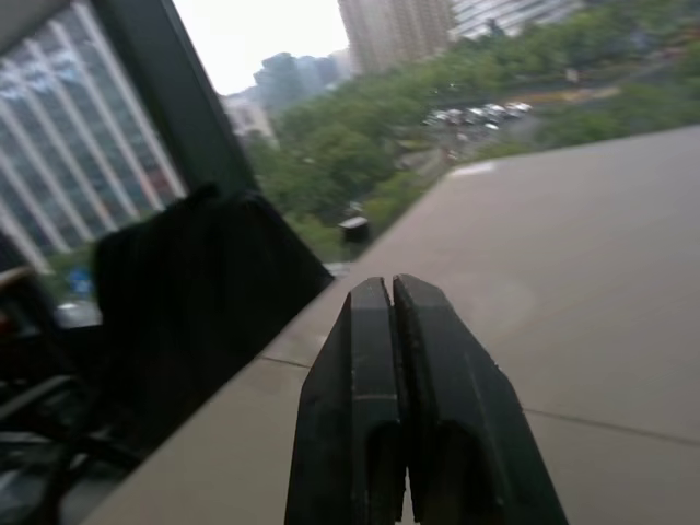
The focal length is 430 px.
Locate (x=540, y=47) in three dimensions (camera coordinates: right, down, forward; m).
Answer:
(0.472, -0.537, 1.066)

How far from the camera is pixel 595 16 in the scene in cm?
101.7

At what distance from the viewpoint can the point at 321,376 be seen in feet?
0.22

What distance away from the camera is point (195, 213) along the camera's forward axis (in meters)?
0.82

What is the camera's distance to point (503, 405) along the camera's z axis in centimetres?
6.3

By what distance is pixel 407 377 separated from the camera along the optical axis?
70mm

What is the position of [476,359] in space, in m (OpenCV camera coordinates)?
(0.020, 0.015, 0.069)

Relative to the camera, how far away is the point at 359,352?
0.226 ft

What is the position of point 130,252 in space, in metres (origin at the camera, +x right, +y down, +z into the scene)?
(-0.425, -0.022, 0.831)

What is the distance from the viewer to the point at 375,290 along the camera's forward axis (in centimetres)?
9.0

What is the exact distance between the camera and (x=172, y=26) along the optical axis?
46.43 inches

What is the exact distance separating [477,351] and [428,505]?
25 millimetres

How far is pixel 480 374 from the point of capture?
0.07 m
